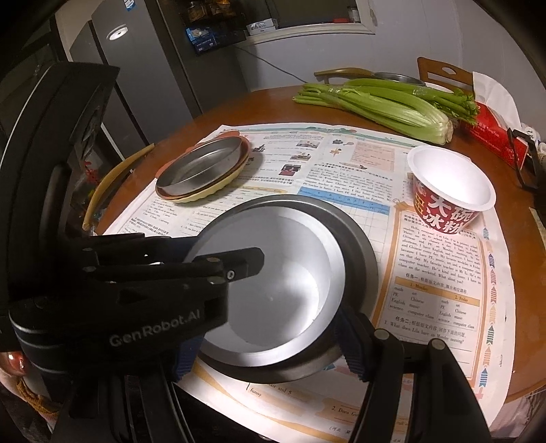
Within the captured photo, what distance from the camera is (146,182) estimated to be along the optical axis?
38.0 cm

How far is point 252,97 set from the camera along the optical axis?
2.057ft

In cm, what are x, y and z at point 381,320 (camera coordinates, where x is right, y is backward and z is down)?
(8.5, -13.7, 6.3)

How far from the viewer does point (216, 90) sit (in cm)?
97.6

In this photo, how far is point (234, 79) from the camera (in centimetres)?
109.1

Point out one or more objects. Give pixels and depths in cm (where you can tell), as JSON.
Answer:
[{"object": "silver bowl", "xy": [283, 283], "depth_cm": 14.7}, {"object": "dark metal bowl", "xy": [358, 252], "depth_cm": 13.1}, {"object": "steel pan", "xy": [201, 170]}, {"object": "red paper bowl", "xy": [443, 211], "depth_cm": 14.1}, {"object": "table", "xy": [276, 102], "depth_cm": 51.6}, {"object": "printed sheet", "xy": [440, 272], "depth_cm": 13.9}]

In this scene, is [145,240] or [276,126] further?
[276,126]

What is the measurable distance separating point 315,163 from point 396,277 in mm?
182

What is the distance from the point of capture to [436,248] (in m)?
0.153

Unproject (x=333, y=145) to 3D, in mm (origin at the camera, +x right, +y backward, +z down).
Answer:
(96, -289, -142)

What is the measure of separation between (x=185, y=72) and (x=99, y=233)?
0.916m

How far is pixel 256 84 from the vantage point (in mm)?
1218

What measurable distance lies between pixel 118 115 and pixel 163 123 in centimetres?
44.5

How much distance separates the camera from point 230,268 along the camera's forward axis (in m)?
0.113

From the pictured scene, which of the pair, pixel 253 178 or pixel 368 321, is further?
pixel 253 178

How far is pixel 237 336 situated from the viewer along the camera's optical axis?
0.417 ft

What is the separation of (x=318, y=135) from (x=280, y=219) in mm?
251
